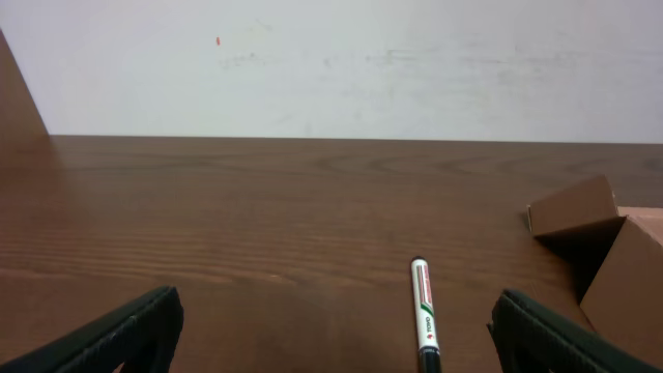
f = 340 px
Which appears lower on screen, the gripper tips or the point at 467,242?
the gripper tips
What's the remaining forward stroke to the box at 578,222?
19 cm
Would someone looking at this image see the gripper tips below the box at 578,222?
yes
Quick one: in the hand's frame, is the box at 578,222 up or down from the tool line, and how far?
down: 9 cm
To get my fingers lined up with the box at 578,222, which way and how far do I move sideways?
right: 22 cm
